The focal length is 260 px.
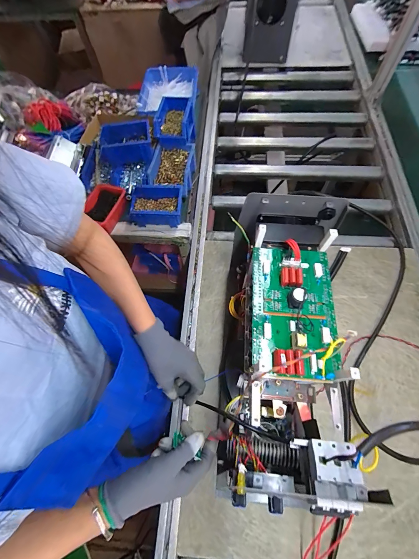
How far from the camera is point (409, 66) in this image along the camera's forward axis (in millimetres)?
1118

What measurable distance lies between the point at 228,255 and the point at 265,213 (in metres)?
0.266

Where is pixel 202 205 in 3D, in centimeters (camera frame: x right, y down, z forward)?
(-2.3, -24.5, 85.2)

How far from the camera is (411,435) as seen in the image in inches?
21.42

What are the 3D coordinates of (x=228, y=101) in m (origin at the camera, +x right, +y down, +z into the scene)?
(0.085, -0.801, 1.146)

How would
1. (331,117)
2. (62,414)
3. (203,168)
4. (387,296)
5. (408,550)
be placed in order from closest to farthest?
1. (62,414)
2. (408,550)
3. (387,296)
4. (203,168)
5. (331,117)

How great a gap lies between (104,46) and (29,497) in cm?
224.3

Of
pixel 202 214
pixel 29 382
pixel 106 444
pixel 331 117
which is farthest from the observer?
pixel 331 117

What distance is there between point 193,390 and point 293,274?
257 mm

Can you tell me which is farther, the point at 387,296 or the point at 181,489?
the point at 387,296

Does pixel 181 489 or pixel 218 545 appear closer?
pixel 181 489

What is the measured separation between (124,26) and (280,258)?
1.834m

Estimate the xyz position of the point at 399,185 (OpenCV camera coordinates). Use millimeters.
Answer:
(638, -316, 859)

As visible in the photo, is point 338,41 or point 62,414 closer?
point 62,414

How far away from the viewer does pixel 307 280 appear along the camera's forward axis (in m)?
0.433

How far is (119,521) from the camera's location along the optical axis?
317 mm

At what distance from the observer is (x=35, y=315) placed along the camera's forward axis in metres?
0.224

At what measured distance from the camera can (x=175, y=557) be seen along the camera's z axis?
1.568 feet

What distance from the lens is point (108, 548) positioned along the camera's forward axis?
771 millimetres

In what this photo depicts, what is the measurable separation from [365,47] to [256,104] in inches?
22.73

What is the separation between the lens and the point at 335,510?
32.3 cm

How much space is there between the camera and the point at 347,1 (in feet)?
4.682

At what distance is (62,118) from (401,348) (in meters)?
1.318
